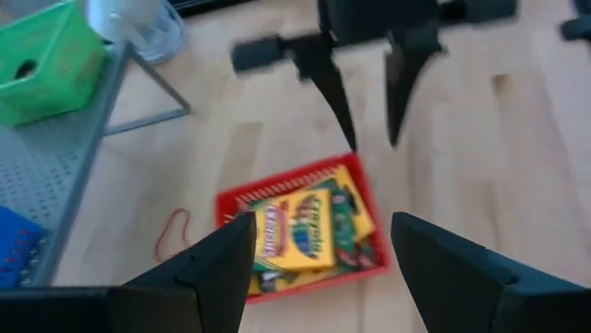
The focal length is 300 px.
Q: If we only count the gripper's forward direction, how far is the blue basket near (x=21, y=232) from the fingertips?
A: 10.7 cm.
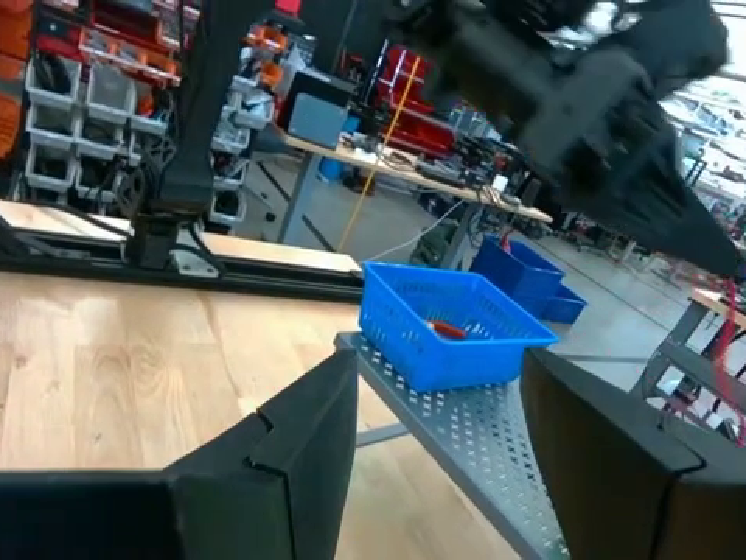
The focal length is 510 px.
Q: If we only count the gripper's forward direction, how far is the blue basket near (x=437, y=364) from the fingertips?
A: 23.0 cm.
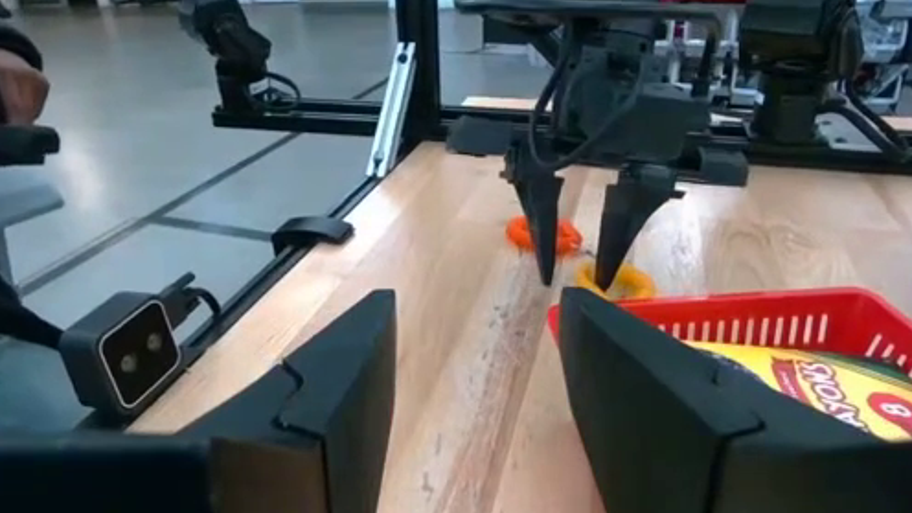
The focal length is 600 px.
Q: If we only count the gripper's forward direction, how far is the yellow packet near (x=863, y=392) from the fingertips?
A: 9.5 cm.
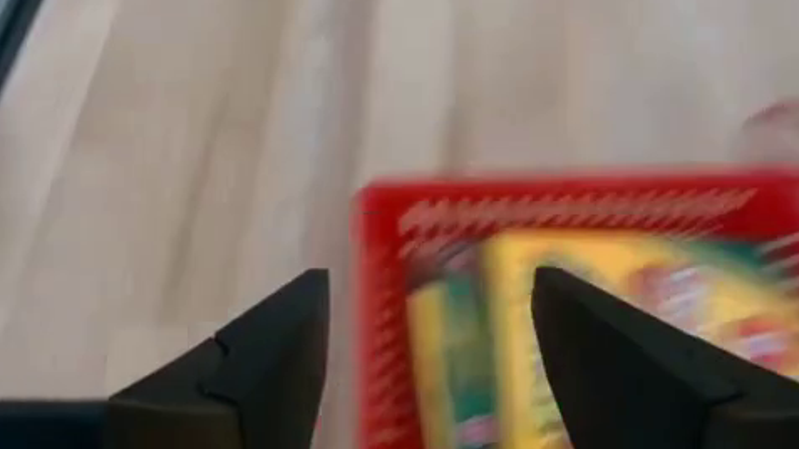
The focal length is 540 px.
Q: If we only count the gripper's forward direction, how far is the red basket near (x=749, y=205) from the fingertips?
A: 7.7 cm.
